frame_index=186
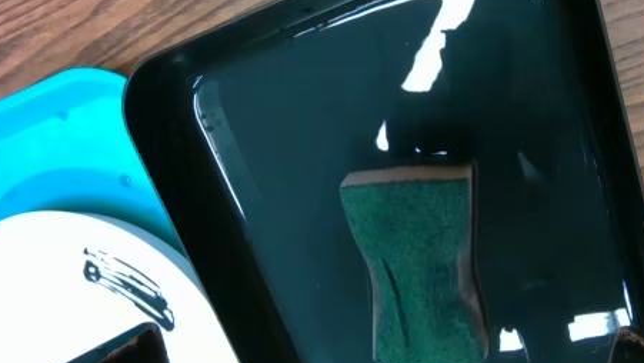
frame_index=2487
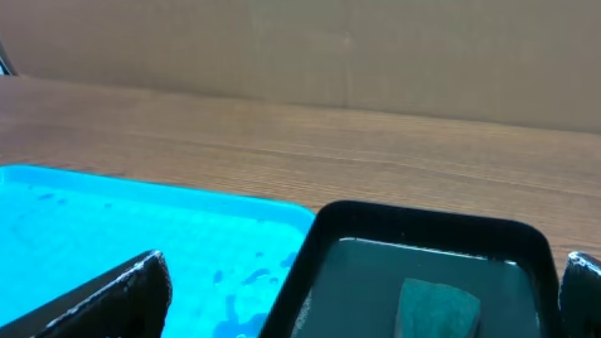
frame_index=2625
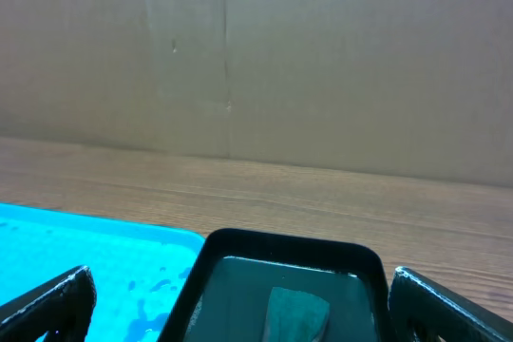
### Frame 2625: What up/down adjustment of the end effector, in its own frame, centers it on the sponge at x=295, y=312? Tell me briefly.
Just 151 millimetres down.

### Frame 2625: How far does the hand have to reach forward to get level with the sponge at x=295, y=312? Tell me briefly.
That'd be 119 millimetres.

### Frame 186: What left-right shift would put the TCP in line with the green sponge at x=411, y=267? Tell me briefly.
Maybe 11 millimetres right.

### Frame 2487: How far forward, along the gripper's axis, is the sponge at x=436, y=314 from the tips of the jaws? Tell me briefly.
I'd say 117 millimetres.

